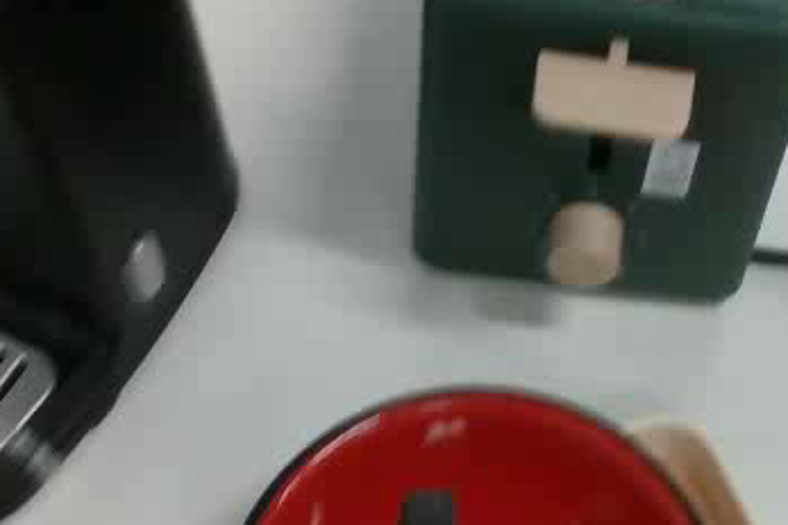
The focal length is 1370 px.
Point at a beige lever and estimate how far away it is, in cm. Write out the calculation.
Position in the image: (607, 96)
Opposite edges: (537, 77), (692, 99)
Size in the image = √((692 - 537)² + (99 - 77)²) = 157 px
Actual size ≈ 4.8 cm
Depth = focal length · actual size / size in the image = 1370 · 4.8 / 157 = 41.9 cm
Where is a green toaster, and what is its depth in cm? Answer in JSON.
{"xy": [623, 37], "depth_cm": 43.0}
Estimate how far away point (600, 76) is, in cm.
42.5
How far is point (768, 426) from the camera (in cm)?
53.3
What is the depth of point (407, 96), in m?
0.605
